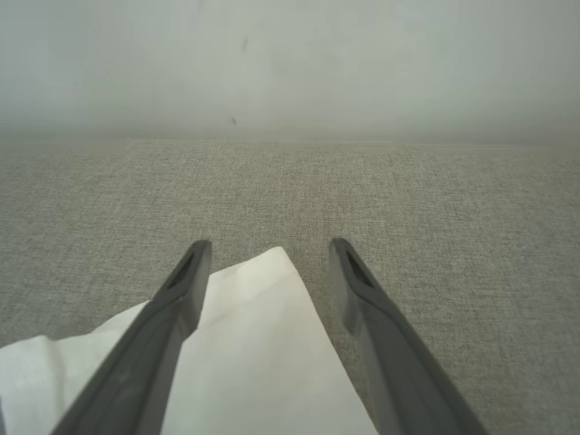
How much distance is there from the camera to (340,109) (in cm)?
29.0

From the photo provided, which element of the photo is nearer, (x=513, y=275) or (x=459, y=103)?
(x=513, y=275)

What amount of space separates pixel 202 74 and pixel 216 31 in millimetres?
40

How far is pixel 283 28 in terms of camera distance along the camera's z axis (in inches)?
8.98

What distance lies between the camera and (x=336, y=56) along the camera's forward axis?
0.249m

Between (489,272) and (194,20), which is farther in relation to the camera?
(194,20)

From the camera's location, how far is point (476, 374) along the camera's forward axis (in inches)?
4.97

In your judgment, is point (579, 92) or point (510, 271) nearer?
point (510, 271)

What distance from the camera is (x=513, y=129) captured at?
0.314 metres

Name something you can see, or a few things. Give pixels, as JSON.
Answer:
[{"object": "sleeve", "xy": [256, 338]}]

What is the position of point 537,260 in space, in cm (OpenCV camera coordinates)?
(13.8, 2.4, 16.5)

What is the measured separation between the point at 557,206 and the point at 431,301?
0.412ft

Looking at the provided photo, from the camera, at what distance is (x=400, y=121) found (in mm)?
304

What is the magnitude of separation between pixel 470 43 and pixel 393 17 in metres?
0.072

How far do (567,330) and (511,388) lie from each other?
1.87 inches

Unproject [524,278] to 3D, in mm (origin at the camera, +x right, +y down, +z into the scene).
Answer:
(123, 32, 156)

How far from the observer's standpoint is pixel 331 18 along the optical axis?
224 mm

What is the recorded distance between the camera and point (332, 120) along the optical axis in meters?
0.302
